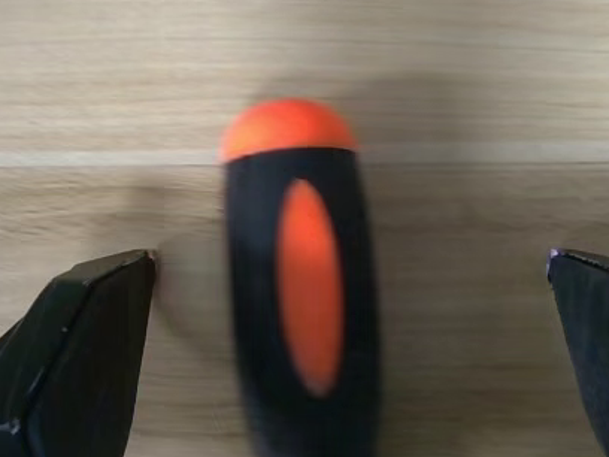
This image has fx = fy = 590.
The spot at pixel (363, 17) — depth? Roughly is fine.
12 cm.
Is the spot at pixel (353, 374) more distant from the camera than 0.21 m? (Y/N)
N.
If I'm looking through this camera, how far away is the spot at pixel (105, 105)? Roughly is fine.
Looks like 12 cm.
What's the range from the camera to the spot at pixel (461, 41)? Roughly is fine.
The camera is 12 cm from the spot at pixel (461, 41).
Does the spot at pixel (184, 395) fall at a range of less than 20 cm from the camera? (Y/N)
Y.
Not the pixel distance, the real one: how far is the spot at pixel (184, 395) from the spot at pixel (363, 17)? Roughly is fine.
It comes to 8 cm.
